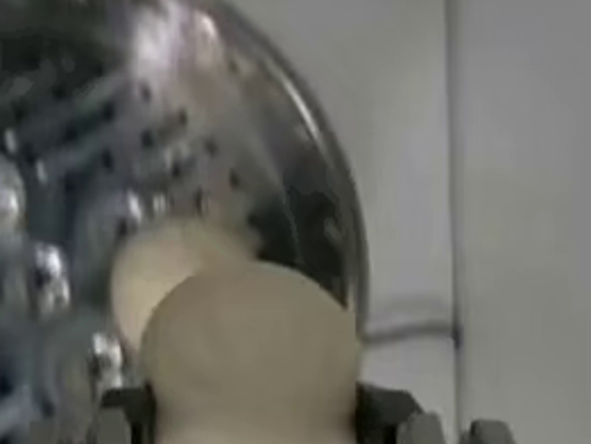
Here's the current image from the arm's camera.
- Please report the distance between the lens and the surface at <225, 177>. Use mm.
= 397
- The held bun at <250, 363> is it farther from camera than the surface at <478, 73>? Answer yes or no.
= no
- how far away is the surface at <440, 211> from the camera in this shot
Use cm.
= 62.5
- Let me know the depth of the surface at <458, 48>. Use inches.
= 26.2
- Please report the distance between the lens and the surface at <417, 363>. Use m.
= 0.571
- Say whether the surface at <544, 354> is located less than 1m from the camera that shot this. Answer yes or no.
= yes
